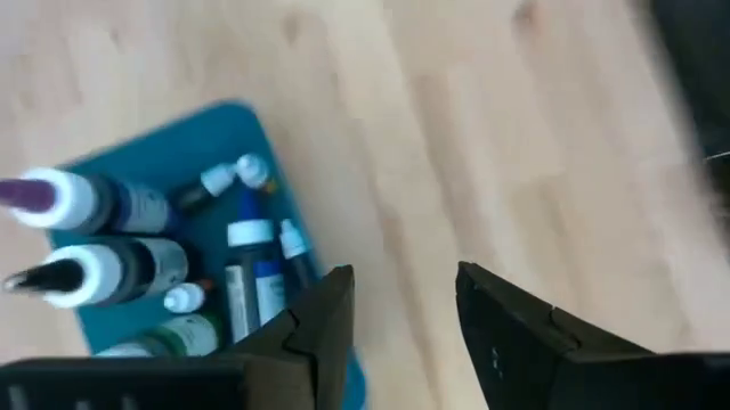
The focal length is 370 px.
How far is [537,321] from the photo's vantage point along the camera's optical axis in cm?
6.9

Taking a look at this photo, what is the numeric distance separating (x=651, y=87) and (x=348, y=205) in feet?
0.77

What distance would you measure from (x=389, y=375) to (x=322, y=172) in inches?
5.83

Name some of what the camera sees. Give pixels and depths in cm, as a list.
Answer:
- food coloring [253,246]: 21.6 cm
- teal box [245,125]: 25.0 cm

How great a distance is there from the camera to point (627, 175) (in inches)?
10.15

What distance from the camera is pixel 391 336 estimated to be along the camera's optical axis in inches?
10.06

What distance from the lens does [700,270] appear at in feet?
0.83

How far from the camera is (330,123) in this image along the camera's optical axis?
25.7 centimetres

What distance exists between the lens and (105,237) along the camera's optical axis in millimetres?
188

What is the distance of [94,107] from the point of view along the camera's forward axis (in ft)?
0.84

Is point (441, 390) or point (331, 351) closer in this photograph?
point (331, 351)

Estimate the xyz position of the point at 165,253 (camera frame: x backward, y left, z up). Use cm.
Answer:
(-21.1, 11.6, -2.5)

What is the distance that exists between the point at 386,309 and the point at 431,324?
0.109 ft

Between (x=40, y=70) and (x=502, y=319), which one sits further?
(x=40, y=70)

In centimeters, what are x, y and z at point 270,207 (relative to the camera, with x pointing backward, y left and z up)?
(-24.1, 6.3, 0.1)

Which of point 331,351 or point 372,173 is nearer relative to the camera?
point 331,351

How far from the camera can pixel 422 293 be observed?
0.26 meters

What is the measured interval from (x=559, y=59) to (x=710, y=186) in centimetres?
13.8
